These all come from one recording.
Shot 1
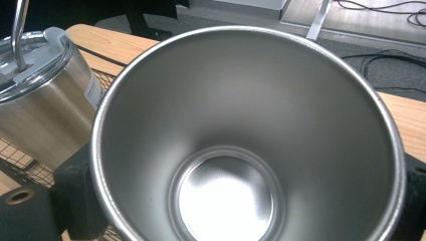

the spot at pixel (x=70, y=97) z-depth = 16.9cm
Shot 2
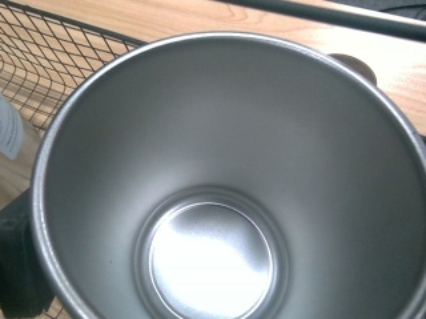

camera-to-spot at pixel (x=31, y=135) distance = 18.2cm
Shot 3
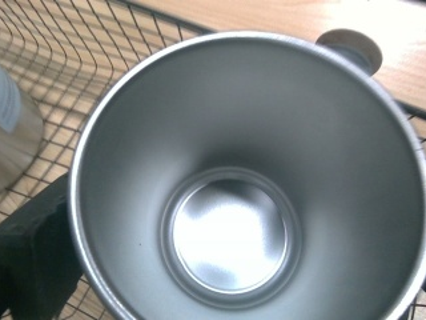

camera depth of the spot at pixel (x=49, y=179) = 18.0cm
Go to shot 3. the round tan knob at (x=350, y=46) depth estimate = 22.2cm
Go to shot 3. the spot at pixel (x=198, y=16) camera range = 23.6cm
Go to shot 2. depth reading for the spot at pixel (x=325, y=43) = 24.2cm
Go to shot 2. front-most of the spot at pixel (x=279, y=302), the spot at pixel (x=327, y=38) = The spot at pixel (x=279, y=302)
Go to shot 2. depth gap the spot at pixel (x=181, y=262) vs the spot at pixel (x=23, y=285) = 5.4cm
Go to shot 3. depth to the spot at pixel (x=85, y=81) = 20.9cm
